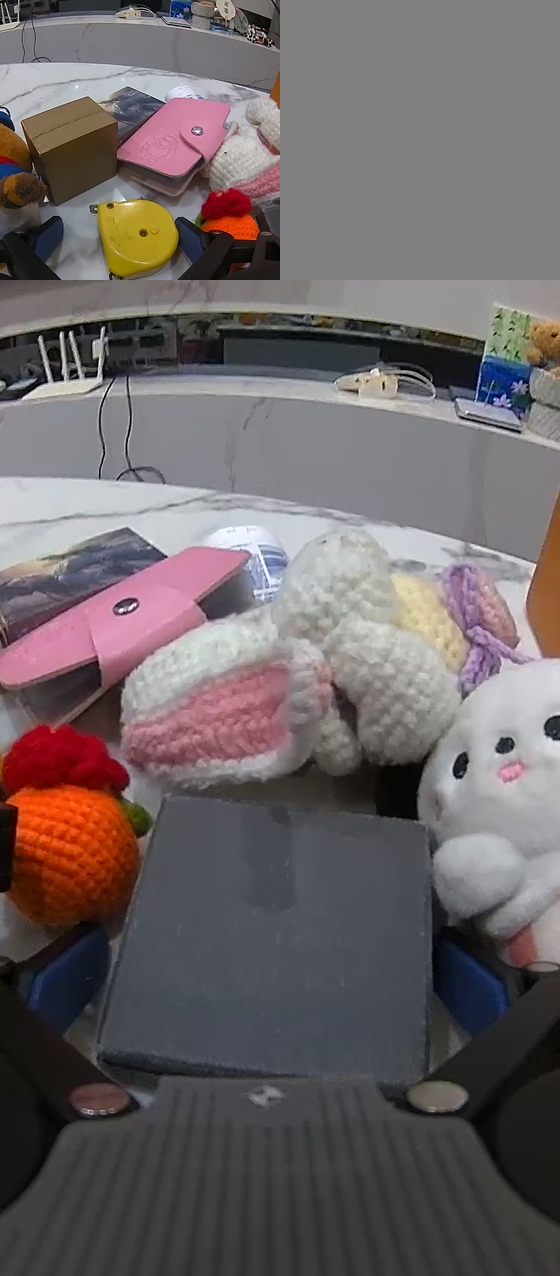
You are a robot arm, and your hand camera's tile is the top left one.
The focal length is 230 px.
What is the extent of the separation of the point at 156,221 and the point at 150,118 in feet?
0.376

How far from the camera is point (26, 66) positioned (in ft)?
1.212

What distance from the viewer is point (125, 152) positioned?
18.6 cm

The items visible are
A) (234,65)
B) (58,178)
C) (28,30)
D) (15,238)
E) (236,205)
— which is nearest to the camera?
(15,238)

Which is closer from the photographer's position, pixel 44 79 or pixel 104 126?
pixel 104 126

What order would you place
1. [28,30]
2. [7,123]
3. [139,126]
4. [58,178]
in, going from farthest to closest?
[28,30], [139,126], [7,123], [58,178]

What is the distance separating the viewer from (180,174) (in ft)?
0.485

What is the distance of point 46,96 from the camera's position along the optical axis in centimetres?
28.8

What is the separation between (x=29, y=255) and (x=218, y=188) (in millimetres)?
137

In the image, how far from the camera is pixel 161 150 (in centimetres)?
17.4

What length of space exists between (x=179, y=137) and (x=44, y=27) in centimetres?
120.5

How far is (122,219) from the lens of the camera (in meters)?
0.135

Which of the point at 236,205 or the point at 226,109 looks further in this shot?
the point at 226,109

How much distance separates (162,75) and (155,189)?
0.757ft

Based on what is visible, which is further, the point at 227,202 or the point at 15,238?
the point at 227,202

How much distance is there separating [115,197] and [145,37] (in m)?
1.168

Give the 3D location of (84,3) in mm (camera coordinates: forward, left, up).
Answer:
(1263, 339, 899)

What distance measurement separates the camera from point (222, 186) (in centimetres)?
15.8

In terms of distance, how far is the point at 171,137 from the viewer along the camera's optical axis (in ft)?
0.609

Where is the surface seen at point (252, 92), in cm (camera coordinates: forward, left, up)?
(36.2, -19.8, 8.8)

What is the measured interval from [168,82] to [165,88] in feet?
0.071

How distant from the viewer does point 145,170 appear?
17.6cm

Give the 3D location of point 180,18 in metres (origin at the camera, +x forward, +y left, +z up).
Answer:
(1.285, -0.264, 0.769)
